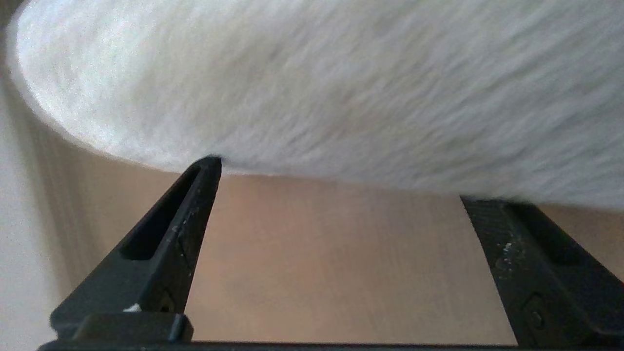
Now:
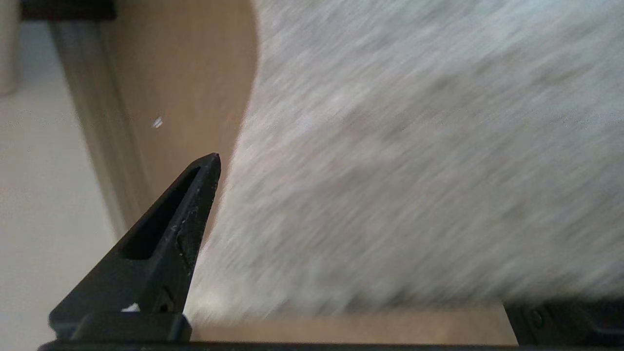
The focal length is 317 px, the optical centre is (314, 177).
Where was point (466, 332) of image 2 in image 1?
[335, 329]
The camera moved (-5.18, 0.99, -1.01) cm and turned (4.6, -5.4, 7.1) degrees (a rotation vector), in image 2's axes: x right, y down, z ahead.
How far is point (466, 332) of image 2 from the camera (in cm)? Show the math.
Same point in image 1: (335, 329)
Lens distortion: small
With the camera's turn undone = (335, 329) rotated by (-4.6, 5.4, -7.1) degrees = (388, 358)
Parallax in x = 388 − 466 = -78 px
Pixels from centre = 388 − 314 = 74 px
Depth = (focal length × move right − pixels from centre × move ahead) ÷ parallax = (317 × (-5.18) − 74 × (-1.01)) ÷ (-78) = (-1642.06 − (-74.74)) ÷ (-78) = -1567.32 ÷ (-78) = 20.1 cm
